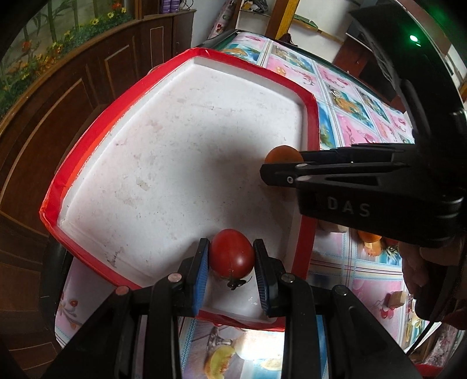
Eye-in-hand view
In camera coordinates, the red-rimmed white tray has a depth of 14.1 cm.
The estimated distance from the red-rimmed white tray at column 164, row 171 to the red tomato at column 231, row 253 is 8.7 cm.
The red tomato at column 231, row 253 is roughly 2.8 cm across.
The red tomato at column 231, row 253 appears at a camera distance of 10.2 cm.
